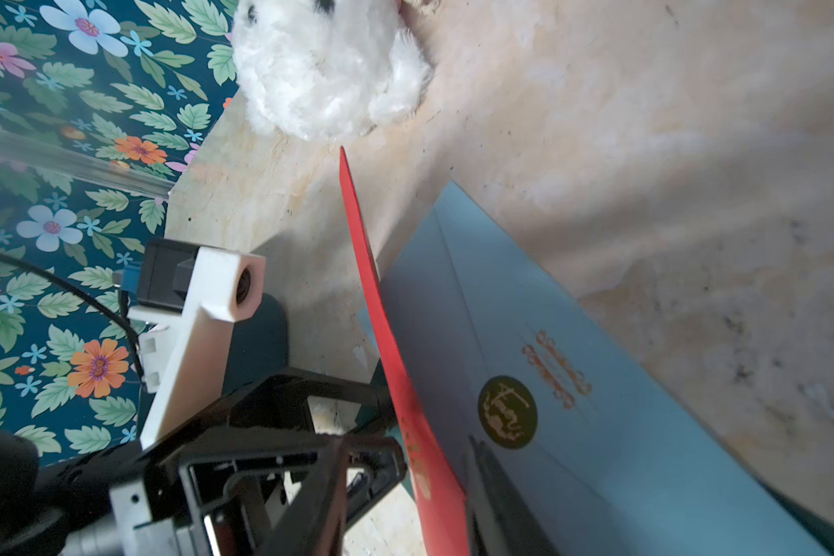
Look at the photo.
* **the light blue envelope at pixel <575, 392> sideways correction:** Right by 3.0 inches
* **TCP approach distance the light blue envelope at pixel <575, 392>:** 1.7 inches
